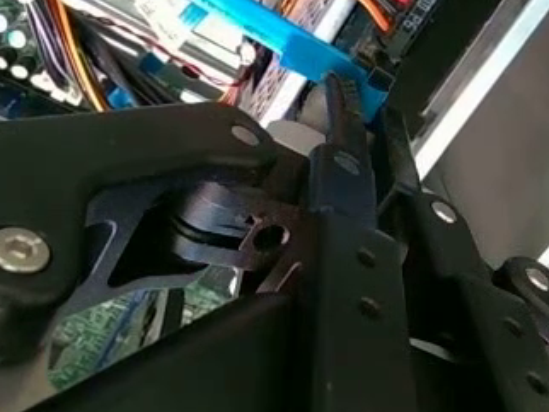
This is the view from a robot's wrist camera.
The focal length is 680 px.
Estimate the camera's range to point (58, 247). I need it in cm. 7.7 cm.
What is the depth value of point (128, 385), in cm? 7.1 cm.
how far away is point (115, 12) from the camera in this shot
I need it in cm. 30.3 cm.
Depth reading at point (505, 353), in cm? 8.9 cm.
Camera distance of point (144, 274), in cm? 10.9 cm.
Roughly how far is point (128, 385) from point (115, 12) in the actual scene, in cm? 26.1 cm.
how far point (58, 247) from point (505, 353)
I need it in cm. 5.8 cm.
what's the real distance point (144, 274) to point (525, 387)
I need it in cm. 5.9 cm.
